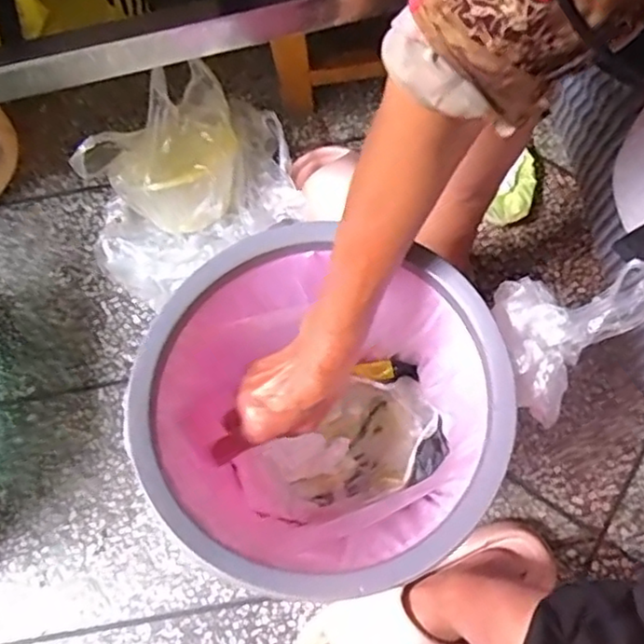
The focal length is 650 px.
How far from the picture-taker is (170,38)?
55.2 centimetres

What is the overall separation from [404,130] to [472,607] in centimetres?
36.6

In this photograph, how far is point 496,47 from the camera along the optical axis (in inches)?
12.27

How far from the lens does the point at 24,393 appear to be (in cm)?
75.7

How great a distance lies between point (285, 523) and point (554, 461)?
1.041 feet

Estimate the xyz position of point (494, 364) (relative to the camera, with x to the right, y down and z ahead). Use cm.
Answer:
(12.1, 3.0, 45.3)

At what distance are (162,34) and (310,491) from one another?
1.480ft

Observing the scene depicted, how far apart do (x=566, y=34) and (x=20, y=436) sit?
27.28 inches

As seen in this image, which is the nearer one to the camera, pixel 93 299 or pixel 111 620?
pixel 111 620

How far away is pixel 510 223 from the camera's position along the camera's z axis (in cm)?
79.3

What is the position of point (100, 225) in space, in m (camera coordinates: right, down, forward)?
(-0.279, -0.122, 0.817)

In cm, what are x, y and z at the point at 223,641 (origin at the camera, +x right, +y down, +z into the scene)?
(-10.2, 33.1, 66.9)

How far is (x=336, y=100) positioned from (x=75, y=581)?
66.1 cm

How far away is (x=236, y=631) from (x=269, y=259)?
408 mm

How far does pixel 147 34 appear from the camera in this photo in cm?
54.3

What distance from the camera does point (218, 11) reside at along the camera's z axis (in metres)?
0.55

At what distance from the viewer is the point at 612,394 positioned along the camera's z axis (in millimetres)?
731

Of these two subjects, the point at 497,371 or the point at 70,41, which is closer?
the point at 497,371

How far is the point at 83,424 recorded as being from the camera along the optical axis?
2.440 ft

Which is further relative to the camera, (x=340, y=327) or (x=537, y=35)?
(x=340, y=327)

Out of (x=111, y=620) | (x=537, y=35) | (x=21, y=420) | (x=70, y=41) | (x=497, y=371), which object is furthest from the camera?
(x=21, y=420)

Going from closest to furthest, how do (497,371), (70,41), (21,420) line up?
(497,371) < (70,41) < (21,420)

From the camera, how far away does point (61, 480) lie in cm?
72.5
